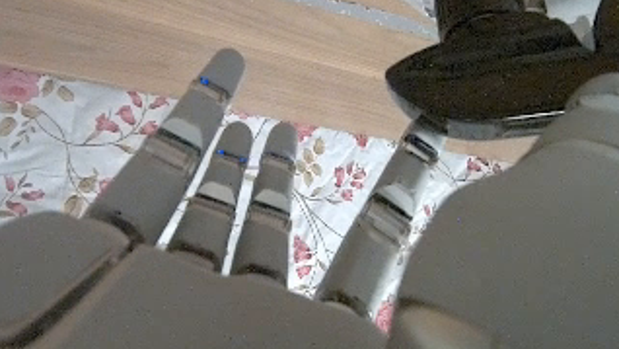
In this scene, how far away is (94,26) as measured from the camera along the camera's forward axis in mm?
433

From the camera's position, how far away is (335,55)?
47.0cm

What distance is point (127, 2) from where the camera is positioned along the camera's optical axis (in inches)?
15.57

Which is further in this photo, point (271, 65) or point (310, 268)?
point (310, 268)

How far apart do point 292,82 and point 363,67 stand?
0.089 meters

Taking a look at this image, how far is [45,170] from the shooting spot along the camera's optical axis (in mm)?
526

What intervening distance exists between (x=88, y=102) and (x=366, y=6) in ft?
1.248

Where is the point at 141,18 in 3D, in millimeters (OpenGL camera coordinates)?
(-164, 140, -418)

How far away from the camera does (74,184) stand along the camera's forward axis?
0.534 metres

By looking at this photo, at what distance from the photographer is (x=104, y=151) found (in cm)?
55.2

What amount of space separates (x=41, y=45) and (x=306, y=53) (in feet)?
0.957

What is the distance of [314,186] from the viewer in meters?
0.649

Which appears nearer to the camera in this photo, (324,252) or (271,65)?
(271,65)

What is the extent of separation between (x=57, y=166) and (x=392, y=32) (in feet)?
1.393

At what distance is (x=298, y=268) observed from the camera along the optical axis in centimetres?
62.0

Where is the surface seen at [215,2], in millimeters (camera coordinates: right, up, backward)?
(-86, 144, -392)

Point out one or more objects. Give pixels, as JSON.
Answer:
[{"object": "black pump cap", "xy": [516, 57]}]
